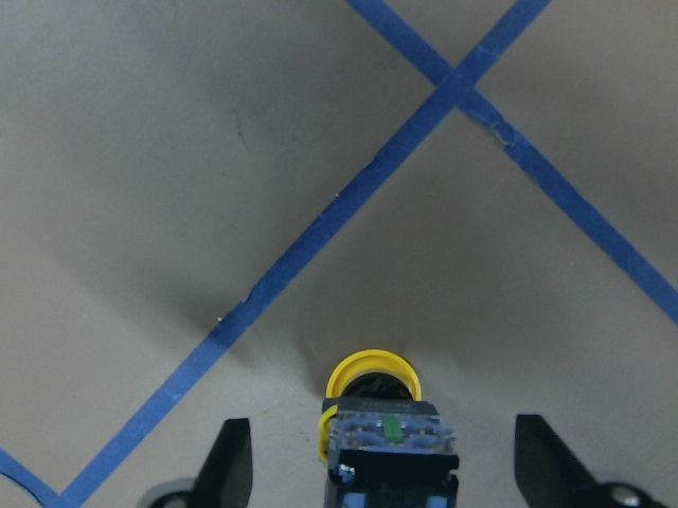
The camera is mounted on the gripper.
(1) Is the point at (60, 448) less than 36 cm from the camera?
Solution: yes
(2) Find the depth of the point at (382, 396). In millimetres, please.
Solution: 192
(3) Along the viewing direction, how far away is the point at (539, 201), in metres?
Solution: 0.198
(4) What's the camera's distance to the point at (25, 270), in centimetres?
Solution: 20.2
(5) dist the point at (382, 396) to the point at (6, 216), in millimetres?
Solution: 166
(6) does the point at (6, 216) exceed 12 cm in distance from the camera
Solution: yes
